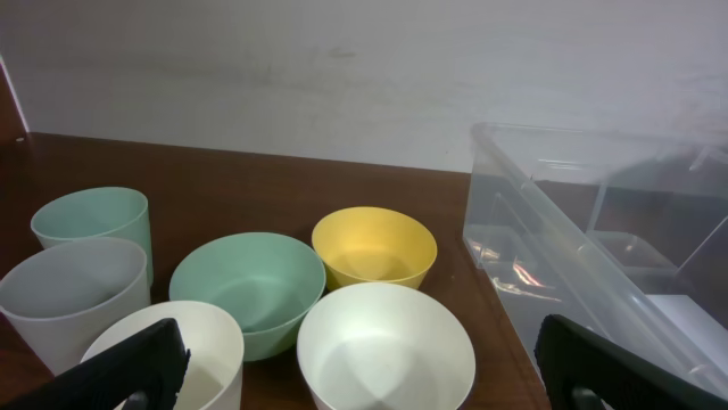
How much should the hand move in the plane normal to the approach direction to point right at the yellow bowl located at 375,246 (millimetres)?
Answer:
12 millimetres right, 148 millimetres down
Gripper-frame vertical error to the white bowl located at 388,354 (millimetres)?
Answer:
159 millimetres down
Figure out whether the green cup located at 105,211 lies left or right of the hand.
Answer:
left
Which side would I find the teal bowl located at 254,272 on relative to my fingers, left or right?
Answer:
left
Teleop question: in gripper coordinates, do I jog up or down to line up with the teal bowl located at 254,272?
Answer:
down
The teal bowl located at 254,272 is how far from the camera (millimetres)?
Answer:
347 millimetres
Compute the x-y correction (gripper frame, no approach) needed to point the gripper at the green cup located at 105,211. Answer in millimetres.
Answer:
221 millimetres left, 69 millimetres down
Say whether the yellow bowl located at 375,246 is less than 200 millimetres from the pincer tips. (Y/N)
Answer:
N
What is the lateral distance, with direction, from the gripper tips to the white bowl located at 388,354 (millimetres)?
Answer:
19 millimetres right
